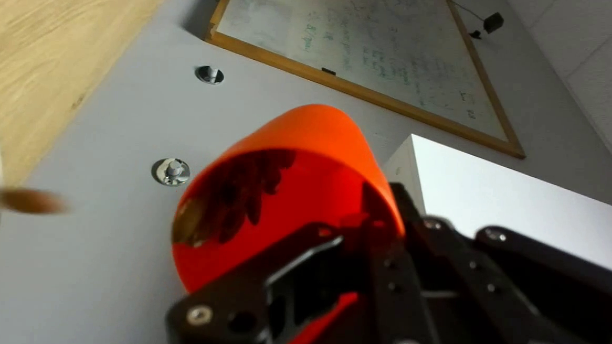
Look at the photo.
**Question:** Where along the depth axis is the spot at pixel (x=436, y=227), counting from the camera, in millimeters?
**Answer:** Somewhere near 126 millimeters.

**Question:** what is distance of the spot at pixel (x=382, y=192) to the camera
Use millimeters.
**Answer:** Approximately 127 millimeters.

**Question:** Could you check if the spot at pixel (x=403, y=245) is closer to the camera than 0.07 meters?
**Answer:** No.

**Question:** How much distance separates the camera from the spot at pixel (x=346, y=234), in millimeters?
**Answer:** About 127 millimeters.

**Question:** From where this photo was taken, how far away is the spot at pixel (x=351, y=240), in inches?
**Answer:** 4.9 inches.

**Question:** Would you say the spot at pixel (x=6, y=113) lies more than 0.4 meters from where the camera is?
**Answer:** No.

